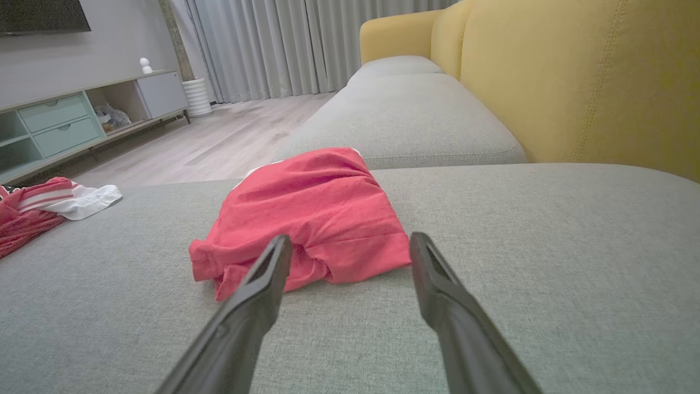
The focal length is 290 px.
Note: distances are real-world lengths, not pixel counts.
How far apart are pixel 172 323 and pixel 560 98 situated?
0.678 meters

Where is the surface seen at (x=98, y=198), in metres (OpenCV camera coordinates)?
(-0.371, 0.002, 0.418)

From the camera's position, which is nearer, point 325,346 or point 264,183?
point 325,346

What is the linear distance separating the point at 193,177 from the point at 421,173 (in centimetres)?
151.7

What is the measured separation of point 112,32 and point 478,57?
2.989 m

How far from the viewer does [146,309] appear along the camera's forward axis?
0.721ft

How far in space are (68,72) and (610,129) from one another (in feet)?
10.175

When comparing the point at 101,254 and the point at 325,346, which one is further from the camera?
the point at 101,254

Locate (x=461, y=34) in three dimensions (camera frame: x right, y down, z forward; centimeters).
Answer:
(53.6, -78.0, 145.7)

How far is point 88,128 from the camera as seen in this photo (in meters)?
1.934

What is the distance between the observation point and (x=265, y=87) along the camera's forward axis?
3726 mm

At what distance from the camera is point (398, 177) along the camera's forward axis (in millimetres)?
402

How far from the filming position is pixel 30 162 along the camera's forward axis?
165.8cm

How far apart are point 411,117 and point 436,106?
129 millimetres

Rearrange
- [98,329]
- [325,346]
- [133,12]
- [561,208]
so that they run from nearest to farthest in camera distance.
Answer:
[325,346] < [98,329] < [561,208] < [133,12]

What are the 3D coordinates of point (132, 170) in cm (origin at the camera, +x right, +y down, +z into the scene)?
(-136.6, -16.5, 181.4)

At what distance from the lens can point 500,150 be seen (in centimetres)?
57.3

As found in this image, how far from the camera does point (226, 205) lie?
273 mm

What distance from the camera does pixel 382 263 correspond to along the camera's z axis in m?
0.216

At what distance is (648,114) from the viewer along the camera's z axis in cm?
45.6

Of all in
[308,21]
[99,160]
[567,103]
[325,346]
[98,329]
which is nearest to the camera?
[325,346]

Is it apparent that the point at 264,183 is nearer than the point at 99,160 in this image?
Yes

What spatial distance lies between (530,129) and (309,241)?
63.9 centimetres
